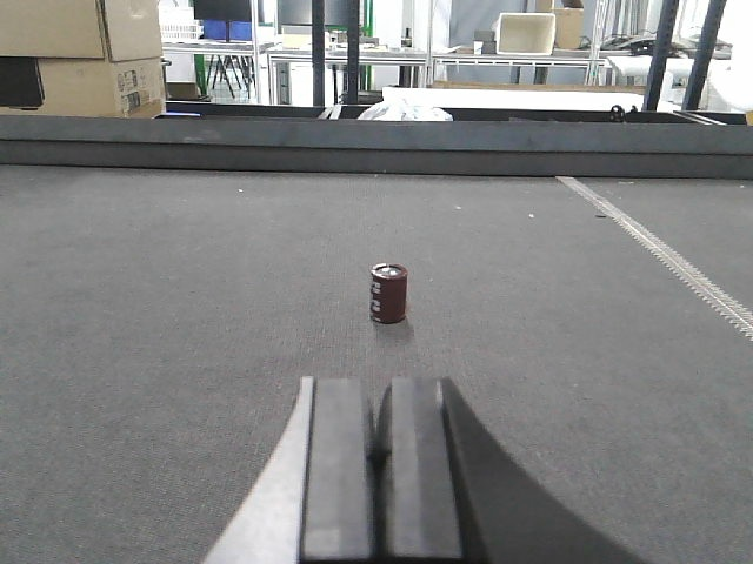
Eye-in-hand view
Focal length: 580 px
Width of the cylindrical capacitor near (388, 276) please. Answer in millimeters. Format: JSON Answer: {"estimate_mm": 29}
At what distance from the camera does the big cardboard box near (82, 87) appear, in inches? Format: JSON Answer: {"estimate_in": 36.4}
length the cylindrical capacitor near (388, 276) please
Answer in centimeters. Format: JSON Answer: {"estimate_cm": 4.9}
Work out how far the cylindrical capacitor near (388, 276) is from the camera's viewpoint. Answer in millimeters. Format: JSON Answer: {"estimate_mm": 464}
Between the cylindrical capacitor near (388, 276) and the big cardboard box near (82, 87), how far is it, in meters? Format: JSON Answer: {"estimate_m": 0.717}
